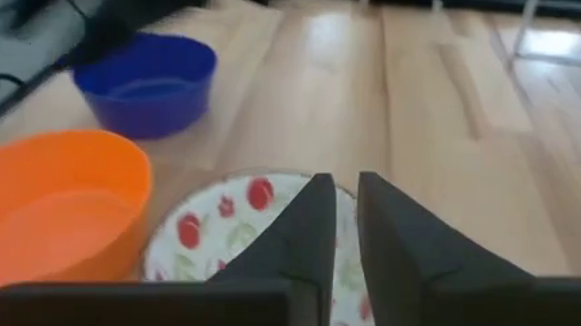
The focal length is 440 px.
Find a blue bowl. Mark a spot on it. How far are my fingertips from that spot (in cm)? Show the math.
Where the fingertips would meet: at (352, 192), depth ≈ 10.9 cm
Blue bowl: at (144, 86), depth ≈ 42.2 cm
Forward = object depth - fingertip depth = 42.2 - 10.9 = 31.3 cm
Right of the fingertips ≈ -16.9 cm
Down from the fingertips ≈ -4.8 cm
Total distance = sqrt(forward^2 + right^2 + down^2) = sqrt(31.3^2 + (-16.9)^2 + (-4.8)^2) = 35.9 cm
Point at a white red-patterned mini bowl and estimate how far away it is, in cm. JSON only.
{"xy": [213, 225], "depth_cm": 24.3}
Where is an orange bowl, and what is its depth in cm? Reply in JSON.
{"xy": [31, 218], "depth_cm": 28.2}
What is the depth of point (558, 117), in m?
0.42
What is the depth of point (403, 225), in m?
0.08
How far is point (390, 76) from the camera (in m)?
0.47
